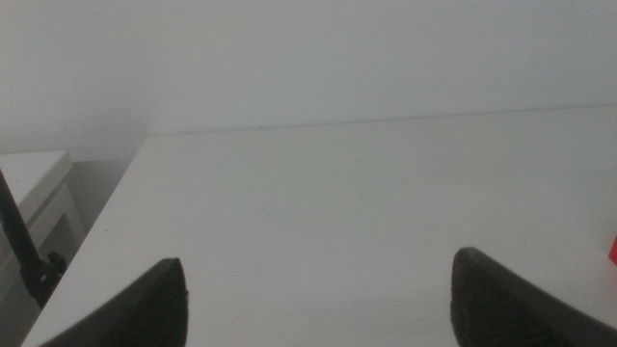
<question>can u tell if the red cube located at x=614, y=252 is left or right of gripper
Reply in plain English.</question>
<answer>Right!</answer>
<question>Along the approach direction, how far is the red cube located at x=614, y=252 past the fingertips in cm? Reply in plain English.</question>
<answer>22.0 centimeters.</answer>
